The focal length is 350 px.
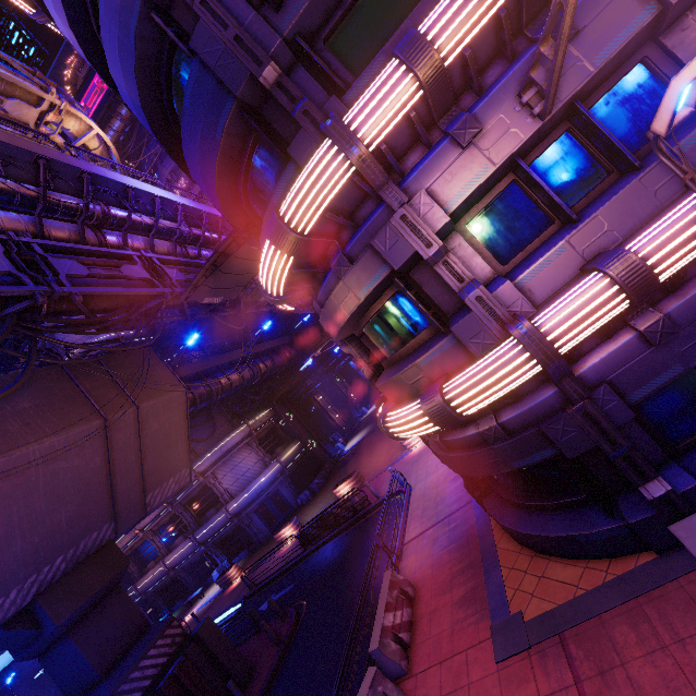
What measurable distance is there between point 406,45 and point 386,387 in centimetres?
658

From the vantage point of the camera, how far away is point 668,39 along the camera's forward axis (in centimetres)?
560

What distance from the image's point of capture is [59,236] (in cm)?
1304

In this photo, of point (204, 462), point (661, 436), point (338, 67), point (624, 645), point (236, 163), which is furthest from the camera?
point (204, 462)

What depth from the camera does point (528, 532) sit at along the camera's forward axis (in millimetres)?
7972

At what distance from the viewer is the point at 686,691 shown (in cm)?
461

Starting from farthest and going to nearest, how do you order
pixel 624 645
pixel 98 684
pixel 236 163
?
pixel 98 684
pixel 236 163
pixel 624 645

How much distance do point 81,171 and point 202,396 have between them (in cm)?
1223

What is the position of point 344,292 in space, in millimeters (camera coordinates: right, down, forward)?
(-83, -1204, 7641)

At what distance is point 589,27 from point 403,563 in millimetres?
14190

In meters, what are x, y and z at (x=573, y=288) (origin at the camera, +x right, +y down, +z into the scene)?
(3.60, -0.95, 5.58)

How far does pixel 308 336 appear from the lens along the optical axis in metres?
35.2

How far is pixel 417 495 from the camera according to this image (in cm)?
1564

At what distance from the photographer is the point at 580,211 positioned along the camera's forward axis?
6.31m

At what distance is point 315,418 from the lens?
141ft

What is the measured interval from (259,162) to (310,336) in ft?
88.9

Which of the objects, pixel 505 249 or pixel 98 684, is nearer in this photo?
pixel 505 249

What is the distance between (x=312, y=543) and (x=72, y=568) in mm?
11805

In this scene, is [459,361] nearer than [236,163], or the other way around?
[459,361]

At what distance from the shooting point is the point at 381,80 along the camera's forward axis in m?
5.60

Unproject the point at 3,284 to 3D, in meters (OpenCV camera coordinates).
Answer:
(-10.06, -1.86, 10.20)

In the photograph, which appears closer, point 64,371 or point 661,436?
point 661,436

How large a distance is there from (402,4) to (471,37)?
2390mm
